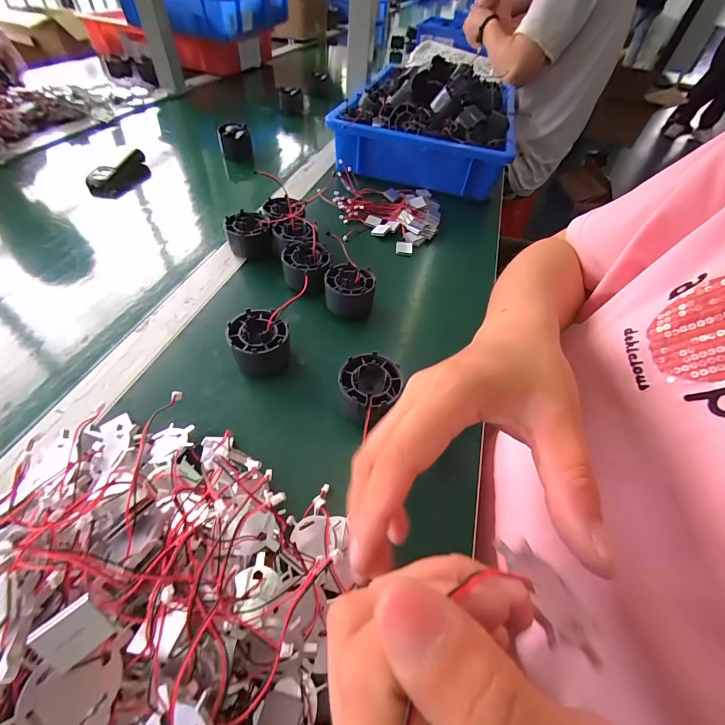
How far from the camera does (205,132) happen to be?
82.8 centimetres

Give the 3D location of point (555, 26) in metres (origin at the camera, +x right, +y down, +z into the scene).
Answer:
(0.467, -0.813, 0.831)

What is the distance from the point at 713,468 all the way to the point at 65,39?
295.9 cm

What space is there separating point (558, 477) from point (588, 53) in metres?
1.293

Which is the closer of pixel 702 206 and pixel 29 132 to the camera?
pixel 702 206

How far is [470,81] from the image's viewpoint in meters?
0.579

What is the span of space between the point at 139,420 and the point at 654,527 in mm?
329

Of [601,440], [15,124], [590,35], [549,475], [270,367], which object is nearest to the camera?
[549,475]

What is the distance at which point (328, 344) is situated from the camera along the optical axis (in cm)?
34.7

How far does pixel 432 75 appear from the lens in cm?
58.7

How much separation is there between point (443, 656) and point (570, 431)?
9.7 centimetres

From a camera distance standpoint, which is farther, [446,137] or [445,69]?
[445,69]

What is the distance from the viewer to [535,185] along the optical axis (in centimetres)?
116.2

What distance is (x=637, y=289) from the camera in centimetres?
21.6

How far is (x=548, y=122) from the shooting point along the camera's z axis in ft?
3.330

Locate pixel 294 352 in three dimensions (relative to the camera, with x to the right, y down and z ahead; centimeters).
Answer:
(-6.5, -1.0, 33.0)

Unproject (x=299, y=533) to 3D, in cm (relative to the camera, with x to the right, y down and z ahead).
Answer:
(-4.1, 11.3, 22.5)

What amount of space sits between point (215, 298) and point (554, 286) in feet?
1.056

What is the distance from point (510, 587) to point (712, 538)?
0.312 ft

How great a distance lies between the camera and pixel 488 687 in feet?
0.213

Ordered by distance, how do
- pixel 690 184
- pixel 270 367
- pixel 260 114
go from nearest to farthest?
pixel 690 184
pixel 270 367
pixel 260 114

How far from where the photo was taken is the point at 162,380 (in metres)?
0.302

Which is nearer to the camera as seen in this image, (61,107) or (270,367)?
(270,367)
